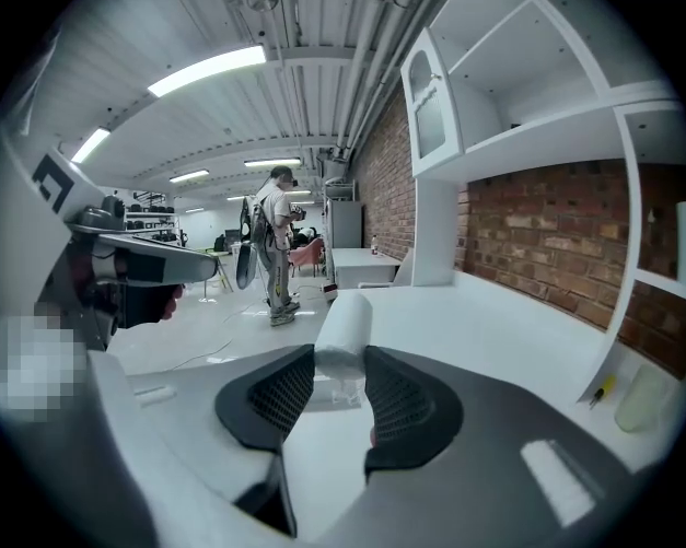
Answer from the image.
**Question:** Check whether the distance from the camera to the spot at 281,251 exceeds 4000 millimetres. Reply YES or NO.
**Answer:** NO.

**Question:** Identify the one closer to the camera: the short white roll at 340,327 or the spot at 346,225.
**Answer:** The short white roll at 340,327.

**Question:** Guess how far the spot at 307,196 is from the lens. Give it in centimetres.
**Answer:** 430.8 centimetres.

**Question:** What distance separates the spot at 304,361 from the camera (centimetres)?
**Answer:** 9.0 centimetres.

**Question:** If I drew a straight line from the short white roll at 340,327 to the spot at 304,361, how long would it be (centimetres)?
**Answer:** 3.1 centimetres.

